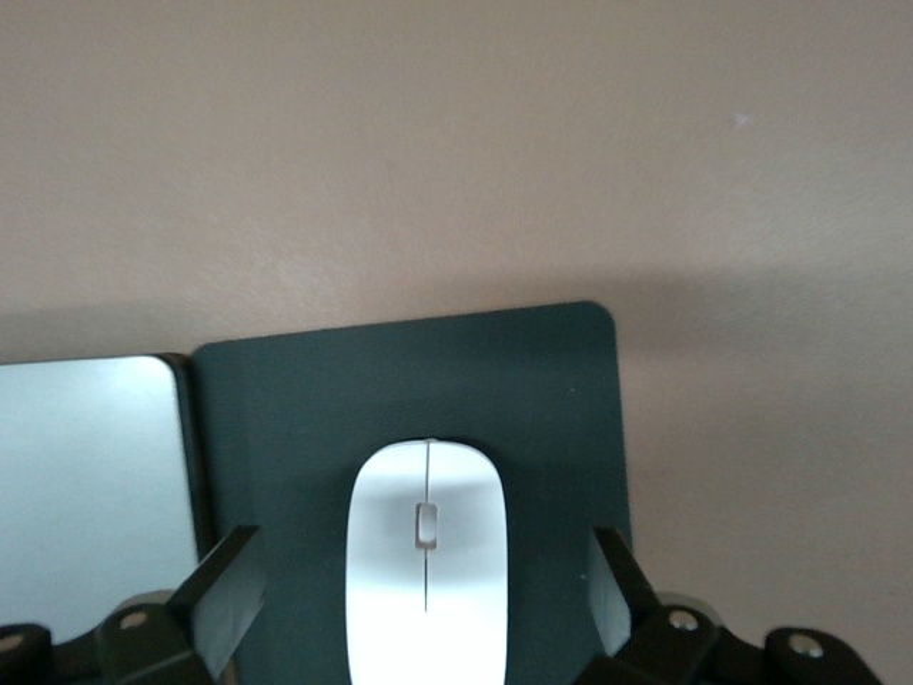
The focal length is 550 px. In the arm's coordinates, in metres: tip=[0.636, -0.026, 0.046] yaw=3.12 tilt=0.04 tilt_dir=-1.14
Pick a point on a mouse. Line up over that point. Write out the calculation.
Mouse: pixel (425, 534)
Spot straight below the gripper: (433, 519)
Error right in the image: about -0.003 m
Error up in the image: about -0.005 m
Image right, in the arm's axes = (cos(yaw), sin(yaw)) = (cos(3.12), sin(3.12)) = (-1.000, 0.022)
Image up, in the arm's axes = (-sin(yaw), cos(yaw)) = (-0.022, -1.000)
Move = error right * image right + error up * image up = -0.003 * (-1.000, 0.022) + (-0.005) * (-0.022, -1.000) = (0.003, 0.005) m
New position = tip + move = (0.636, -0.026) + (0.003, 0.005) = (0.639, -0.021) m
Length of the move = sqrt(0.003^2 + 0.005^2) = 0.006 m
Lined up already (within 0.02 m)? 0.006 < 0.02, so yes
